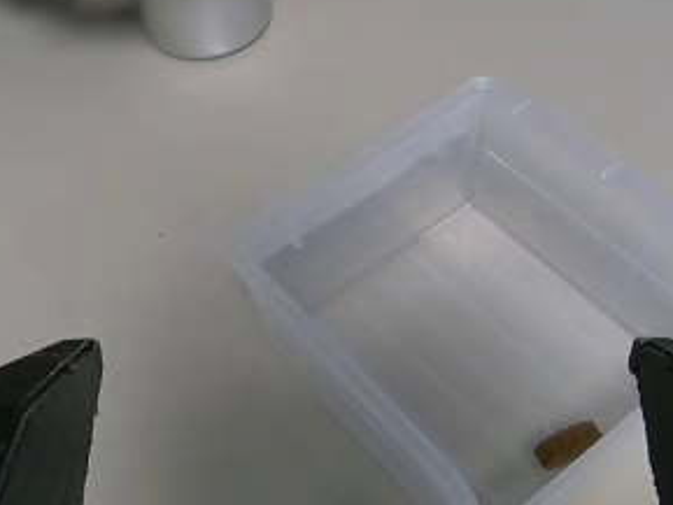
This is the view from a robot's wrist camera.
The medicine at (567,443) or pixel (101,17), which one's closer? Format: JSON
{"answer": "medicine at (567,443)"}
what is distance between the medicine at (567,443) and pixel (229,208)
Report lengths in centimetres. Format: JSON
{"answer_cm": 13.3}
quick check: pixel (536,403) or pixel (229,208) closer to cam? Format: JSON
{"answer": "pixel (536,403)"}
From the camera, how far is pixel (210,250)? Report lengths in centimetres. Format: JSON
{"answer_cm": 29.8}
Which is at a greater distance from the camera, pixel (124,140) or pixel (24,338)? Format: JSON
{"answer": "pixel (124,140)"}
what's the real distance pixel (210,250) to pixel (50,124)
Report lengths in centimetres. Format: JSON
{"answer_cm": 9.1}
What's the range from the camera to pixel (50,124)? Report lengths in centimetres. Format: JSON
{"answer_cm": 34.0}
